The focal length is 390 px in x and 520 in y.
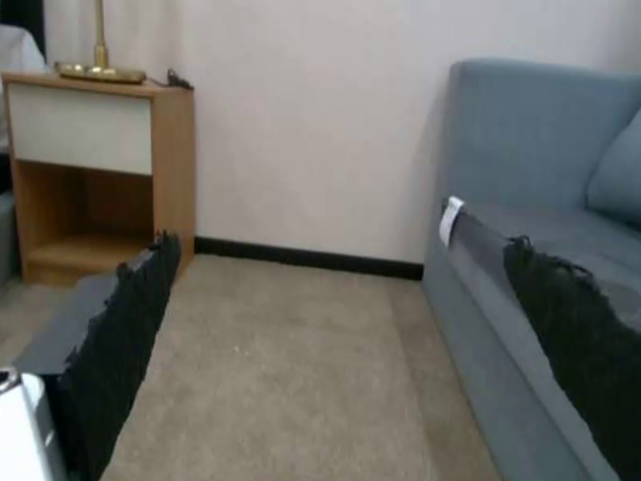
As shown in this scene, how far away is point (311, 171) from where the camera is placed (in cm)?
133.7

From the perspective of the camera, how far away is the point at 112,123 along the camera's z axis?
3.186ft

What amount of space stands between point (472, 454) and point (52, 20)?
1.523 metres

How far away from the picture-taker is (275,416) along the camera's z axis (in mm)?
794

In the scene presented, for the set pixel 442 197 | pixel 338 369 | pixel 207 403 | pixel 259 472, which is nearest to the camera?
pixel 259 472

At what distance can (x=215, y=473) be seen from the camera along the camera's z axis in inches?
26.12

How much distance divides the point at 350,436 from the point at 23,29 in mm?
1315

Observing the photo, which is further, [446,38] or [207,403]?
[446,38]

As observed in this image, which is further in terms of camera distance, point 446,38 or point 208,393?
point 446,38

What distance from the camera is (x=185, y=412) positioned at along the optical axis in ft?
2.523

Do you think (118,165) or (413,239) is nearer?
(118,165)

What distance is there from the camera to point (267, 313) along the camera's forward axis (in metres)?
1.110

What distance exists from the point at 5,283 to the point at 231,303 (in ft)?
2.004

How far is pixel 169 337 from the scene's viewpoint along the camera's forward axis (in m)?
0.961

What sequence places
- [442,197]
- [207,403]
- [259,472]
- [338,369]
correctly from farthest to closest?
[442,197] → [338,369] → [207,403] → [259,472]

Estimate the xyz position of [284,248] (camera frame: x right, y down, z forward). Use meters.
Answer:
(-0.130, 0.021, 1.394)

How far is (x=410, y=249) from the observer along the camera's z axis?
1393 mm

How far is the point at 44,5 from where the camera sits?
1.220 meters

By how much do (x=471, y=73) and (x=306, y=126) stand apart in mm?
519

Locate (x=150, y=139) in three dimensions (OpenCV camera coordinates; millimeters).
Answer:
(-439, -195, 983)

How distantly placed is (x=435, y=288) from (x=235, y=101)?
79.1cm

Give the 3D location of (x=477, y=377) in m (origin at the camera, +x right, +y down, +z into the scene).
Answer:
(0.329, 0.217, 0.819)

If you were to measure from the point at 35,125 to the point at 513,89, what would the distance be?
129.6 centimetres
